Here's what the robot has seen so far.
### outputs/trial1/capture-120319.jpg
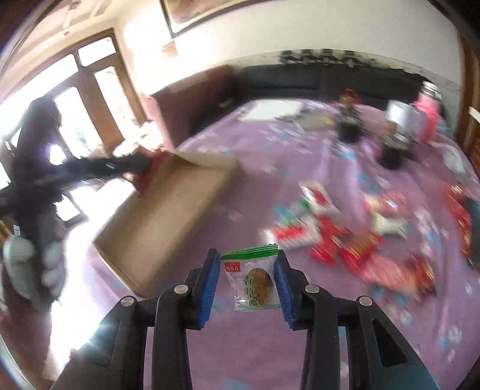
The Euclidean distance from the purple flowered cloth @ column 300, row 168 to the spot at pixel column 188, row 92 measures 54 inches.
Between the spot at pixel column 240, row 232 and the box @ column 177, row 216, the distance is 5 inches.
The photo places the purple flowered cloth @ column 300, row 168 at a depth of 13 inches.
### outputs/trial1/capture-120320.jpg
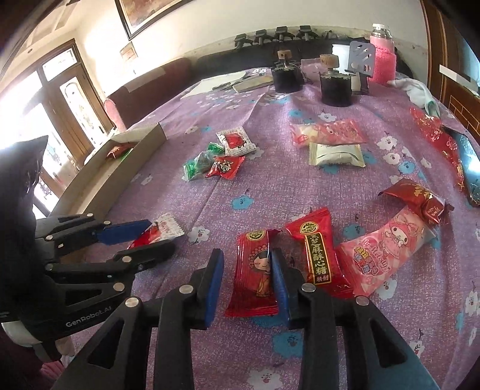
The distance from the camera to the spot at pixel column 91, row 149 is 86 inches.
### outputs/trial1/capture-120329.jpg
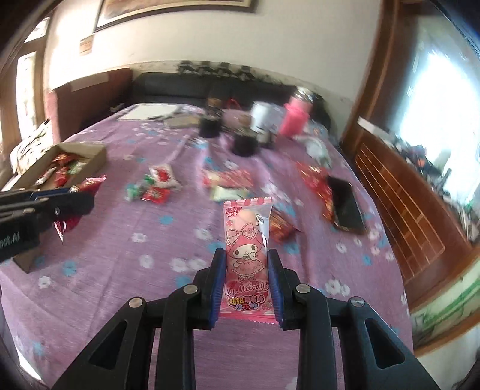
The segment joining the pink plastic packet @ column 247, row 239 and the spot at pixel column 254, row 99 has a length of 59 inches.
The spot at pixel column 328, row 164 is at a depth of 18 inches.
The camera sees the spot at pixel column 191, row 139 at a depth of 17 inches.
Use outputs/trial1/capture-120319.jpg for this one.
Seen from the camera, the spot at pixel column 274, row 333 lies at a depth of 7 inches.
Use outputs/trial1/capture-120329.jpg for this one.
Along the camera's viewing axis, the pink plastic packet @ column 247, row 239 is 5 inches out.
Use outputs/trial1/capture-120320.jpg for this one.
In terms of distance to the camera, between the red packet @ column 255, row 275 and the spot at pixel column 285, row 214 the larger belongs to the spot at pixel column 285, row 214.
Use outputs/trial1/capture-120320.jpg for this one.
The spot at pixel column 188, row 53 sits 54 inches from the camera.
